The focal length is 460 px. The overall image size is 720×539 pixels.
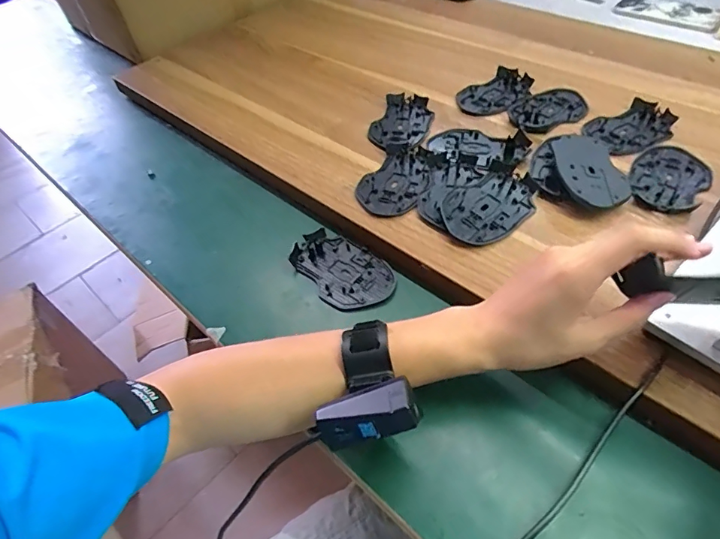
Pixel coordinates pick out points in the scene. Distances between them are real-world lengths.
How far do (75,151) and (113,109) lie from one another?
0.12 meters

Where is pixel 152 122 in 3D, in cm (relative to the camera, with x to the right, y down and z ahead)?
(-32.7, -23.1, 72.1)

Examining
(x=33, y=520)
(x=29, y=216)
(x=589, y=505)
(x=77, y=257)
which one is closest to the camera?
(x=33, y=520)

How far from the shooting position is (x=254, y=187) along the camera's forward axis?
0.58m

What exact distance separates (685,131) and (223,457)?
1068 mm

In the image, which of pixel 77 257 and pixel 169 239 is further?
pixel 77 257

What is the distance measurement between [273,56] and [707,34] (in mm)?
716

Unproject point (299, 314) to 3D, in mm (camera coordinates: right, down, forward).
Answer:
(-61, 45, 460)

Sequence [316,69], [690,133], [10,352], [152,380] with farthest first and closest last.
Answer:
[10,352], [316,69], [690,133], [152,380]

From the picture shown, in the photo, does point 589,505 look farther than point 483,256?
No

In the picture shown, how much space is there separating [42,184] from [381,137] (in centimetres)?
185.1

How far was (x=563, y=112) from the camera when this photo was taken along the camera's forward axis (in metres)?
0.59

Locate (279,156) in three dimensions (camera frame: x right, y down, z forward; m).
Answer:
(-0.101, -0.141, 0.573)

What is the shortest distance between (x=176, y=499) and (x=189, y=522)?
5.8 cm

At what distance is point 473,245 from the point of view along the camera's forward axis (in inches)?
17.76

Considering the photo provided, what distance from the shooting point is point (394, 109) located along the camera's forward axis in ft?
2.03

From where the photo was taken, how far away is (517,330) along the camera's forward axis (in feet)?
1.04

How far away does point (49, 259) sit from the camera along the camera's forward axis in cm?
162.6

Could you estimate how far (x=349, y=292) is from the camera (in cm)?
45.7

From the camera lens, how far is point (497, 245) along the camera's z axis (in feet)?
1.48

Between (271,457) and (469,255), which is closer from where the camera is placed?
(469,255)

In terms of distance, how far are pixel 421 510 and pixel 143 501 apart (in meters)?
0.95

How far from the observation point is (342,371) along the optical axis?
34.3 centimetres
